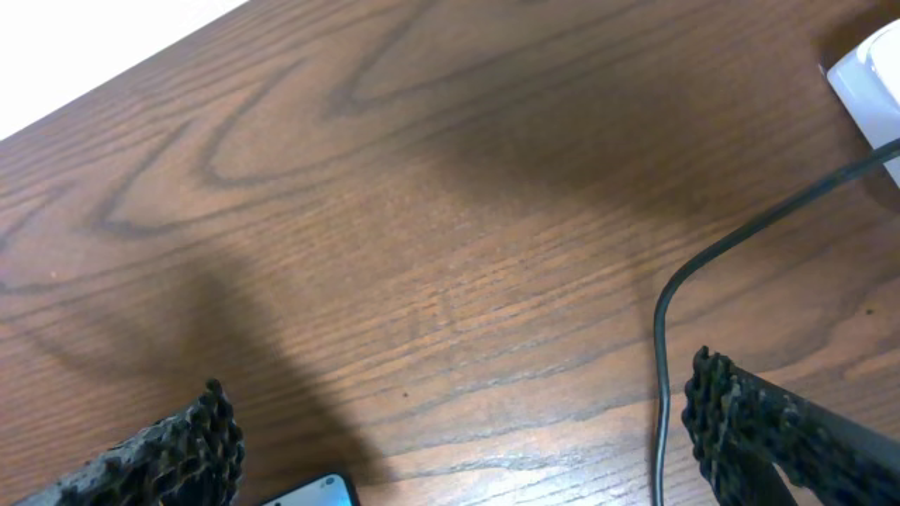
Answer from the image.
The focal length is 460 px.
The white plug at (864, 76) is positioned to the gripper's right.
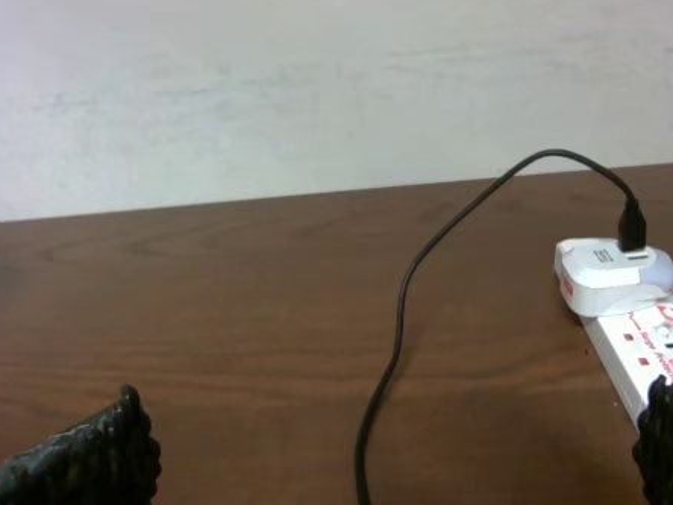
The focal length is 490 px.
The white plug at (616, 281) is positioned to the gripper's right.
